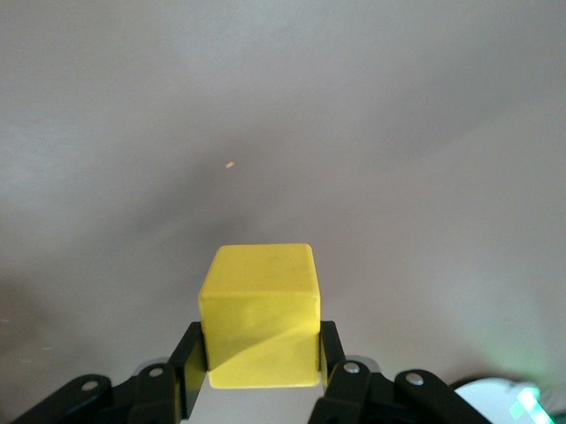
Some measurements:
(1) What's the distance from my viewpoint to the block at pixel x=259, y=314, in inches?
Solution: 5.4in.
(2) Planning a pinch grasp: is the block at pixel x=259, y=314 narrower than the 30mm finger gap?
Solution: No.
